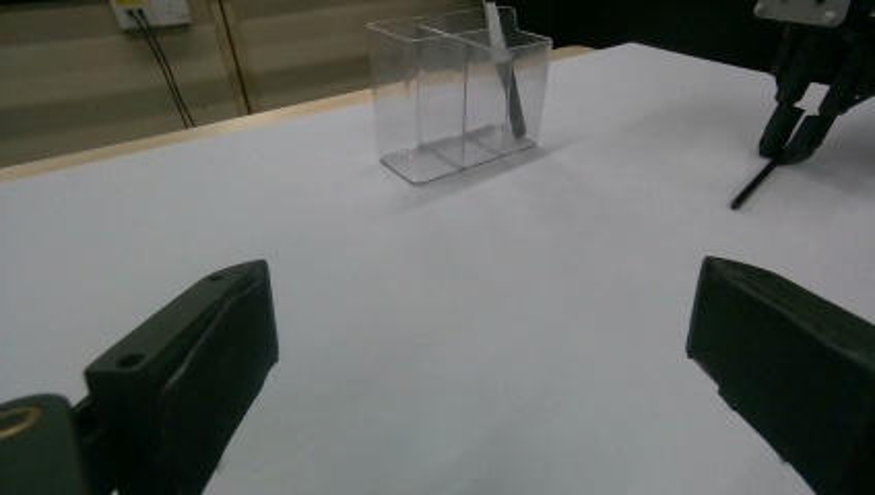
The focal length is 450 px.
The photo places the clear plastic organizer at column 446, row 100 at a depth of thirty centimetres.
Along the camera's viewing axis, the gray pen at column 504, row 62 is thirty-one centimetres out.
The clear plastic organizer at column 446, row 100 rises ten centimetres from the table.
